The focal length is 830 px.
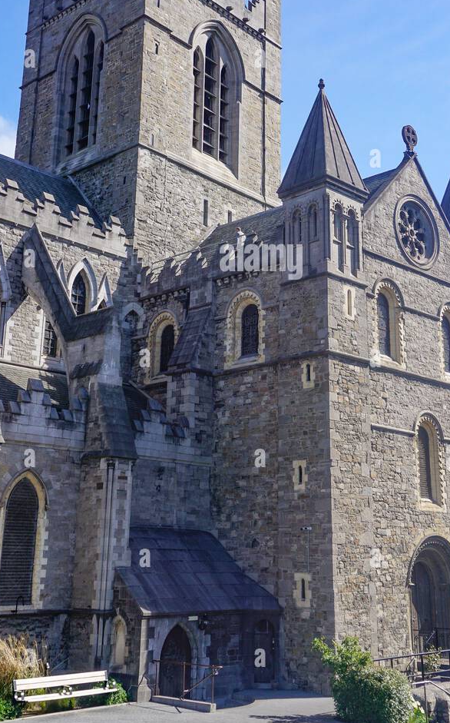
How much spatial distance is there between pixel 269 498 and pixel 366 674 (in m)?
6.86

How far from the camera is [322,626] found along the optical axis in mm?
22280

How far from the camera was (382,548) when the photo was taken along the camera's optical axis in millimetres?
24539

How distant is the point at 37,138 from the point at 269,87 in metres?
11.4

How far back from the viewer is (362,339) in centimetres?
2493

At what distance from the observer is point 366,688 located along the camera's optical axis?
18.4m

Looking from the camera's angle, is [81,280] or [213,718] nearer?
[213,718]

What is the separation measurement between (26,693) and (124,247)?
54.8 ft

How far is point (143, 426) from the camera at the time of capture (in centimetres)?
2471

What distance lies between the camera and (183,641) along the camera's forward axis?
72.9ft

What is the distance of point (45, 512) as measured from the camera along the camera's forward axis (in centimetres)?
2229

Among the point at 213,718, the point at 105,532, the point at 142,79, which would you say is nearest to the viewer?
the point at 213,718

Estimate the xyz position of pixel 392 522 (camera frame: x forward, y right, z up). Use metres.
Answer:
(25.29, 5.04, -4.81)

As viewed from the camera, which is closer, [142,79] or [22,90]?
[142,79]

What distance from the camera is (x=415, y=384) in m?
27.6

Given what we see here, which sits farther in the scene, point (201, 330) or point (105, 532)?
point (201, 330)

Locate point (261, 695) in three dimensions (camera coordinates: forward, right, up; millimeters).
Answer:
(21620, 931, -8333)

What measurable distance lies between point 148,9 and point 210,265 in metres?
13.1

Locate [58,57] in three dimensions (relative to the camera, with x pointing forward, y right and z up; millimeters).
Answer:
(38362, -7780, 14201)

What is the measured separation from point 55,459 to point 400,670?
11.2 meters

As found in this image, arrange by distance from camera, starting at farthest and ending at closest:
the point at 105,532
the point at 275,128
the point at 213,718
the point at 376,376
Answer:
the point at 275,128 > the point at 376,376 > the point at 105,532 > the point at 213,718

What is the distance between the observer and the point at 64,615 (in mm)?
22079

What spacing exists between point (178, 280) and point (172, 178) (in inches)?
262
